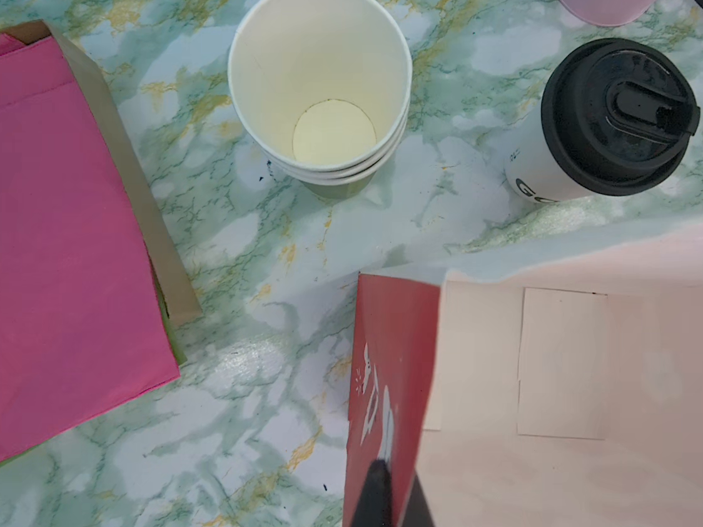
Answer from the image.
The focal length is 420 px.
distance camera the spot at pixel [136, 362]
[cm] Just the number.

26.9

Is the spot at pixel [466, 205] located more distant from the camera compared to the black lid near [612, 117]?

Yes.

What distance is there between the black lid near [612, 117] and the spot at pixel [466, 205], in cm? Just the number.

13.3

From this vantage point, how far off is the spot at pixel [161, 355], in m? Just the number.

0.269

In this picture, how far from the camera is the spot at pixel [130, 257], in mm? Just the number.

284

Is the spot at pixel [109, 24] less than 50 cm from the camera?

Yes.

